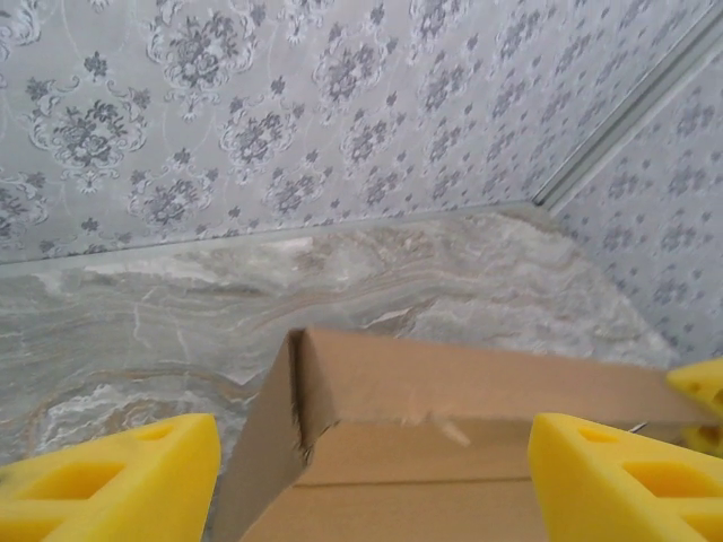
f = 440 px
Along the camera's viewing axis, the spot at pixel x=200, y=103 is 12 inches out.
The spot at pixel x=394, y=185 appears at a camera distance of 20 inches.
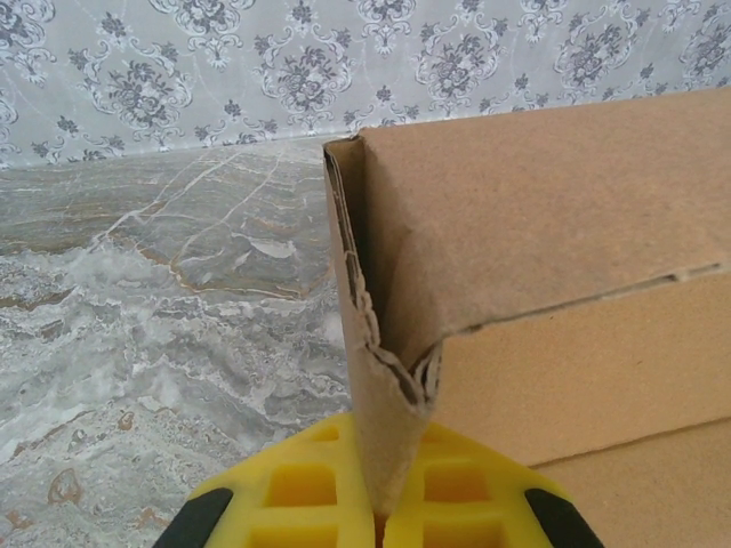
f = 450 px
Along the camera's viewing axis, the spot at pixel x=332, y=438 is 3 inches out.
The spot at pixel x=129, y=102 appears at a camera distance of 12 inches.
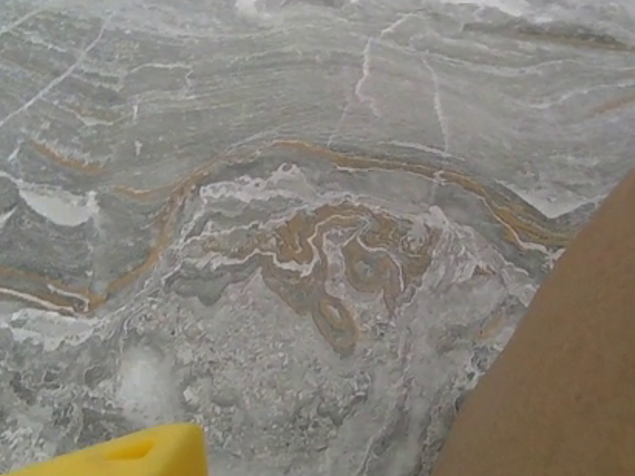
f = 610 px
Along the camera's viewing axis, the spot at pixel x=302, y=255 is 7 inches out.
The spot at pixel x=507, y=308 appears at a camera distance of 7 inches.
